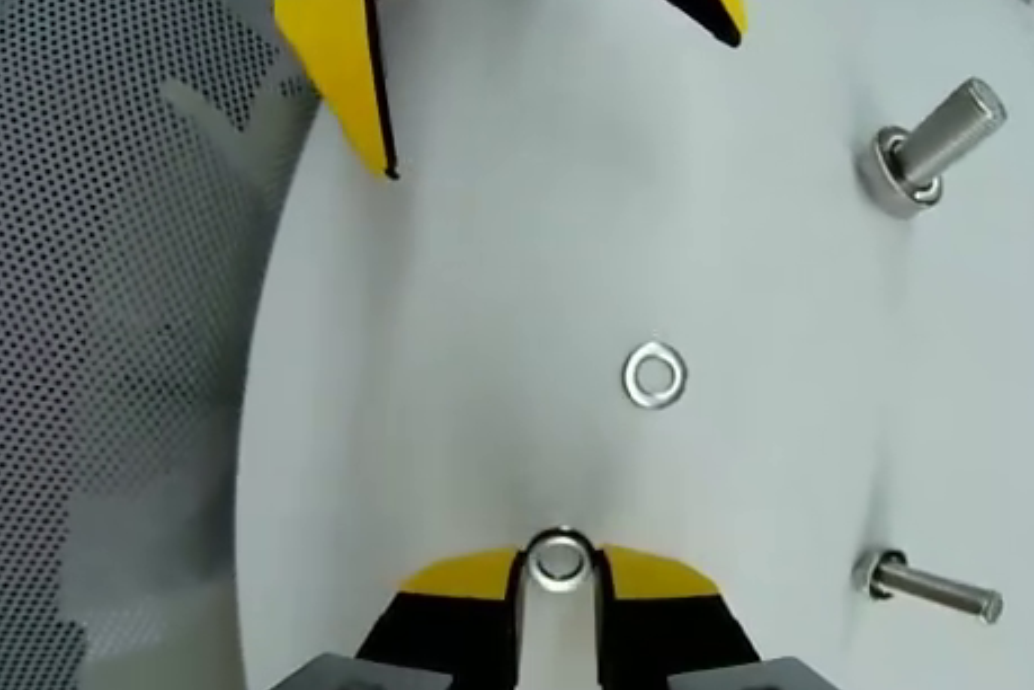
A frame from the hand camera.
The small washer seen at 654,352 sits 14 cm from the camera.
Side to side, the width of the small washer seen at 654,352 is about 2 cm.
